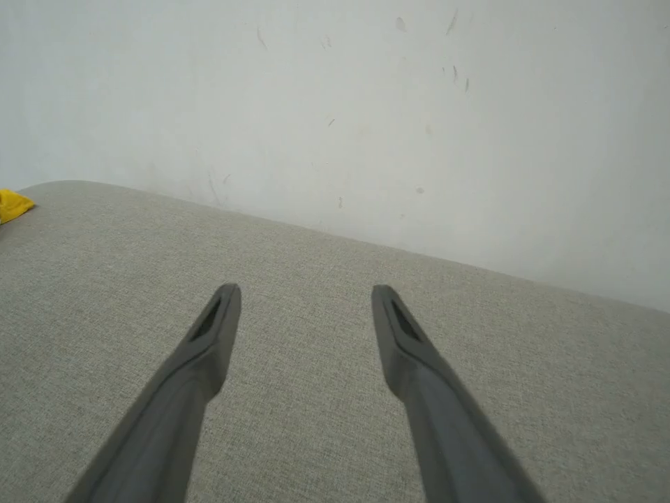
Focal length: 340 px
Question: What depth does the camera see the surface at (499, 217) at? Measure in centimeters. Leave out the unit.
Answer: 52.2

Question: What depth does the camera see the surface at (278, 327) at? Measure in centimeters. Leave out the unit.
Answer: 29.4

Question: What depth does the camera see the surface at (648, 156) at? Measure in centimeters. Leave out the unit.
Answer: 42.7

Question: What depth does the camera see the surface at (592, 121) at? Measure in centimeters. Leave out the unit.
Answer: 42.6

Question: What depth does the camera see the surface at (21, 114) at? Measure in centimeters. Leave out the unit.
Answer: 72.2

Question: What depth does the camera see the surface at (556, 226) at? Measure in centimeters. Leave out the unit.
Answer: 50.3

